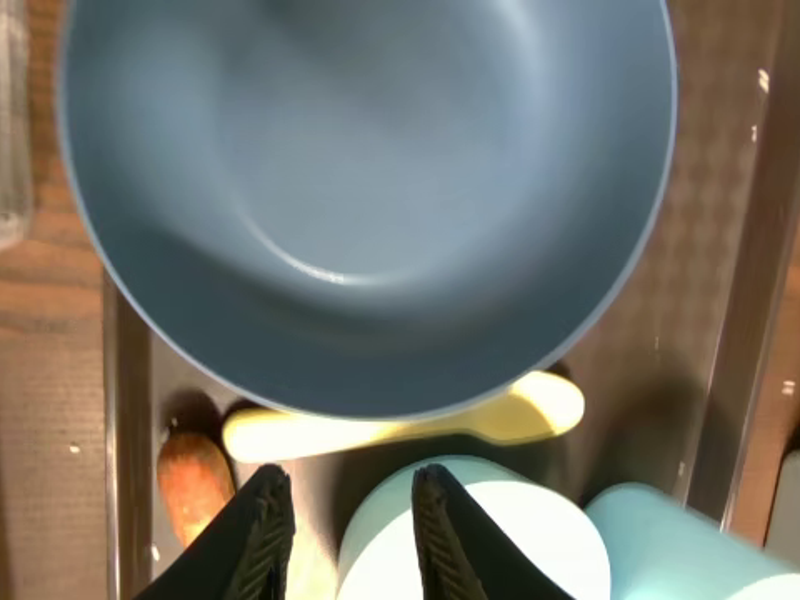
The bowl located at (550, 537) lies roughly 16.4 centimetres from the fingertips.
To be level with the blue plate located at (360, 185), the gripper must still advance 14.7 centimetres.
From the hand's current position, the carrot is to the left.
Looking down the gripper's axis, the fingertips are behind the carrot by 8.4 centimetres.
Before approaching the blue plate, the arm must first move 0.6 centimetres to the right and 1.7 centimetres up.
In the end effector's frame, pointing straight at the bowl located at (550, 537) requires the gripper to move down.
